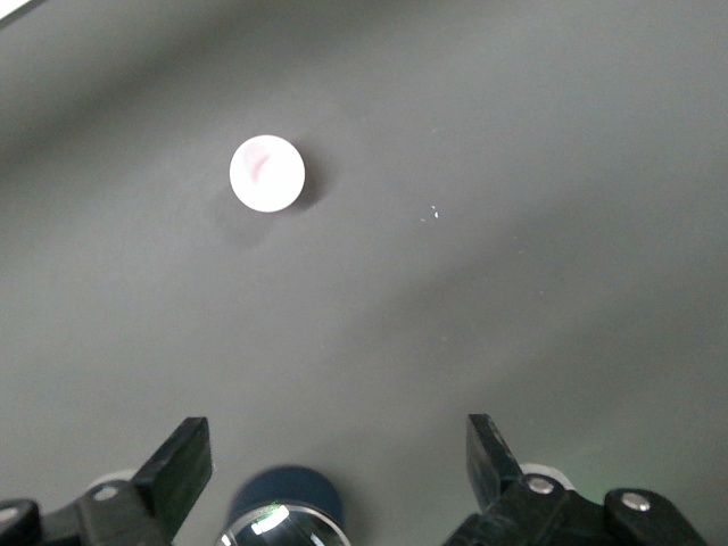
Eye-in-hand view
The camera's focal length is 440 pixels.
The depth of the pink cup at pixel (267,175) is 21 inches.
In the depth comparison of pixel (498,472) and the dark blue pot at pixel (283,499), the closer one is pixel (498,472).
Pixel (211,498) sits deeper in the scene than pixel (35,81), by 4 inches.
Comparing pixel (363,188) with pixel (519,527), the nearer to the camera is pixel (519,527).
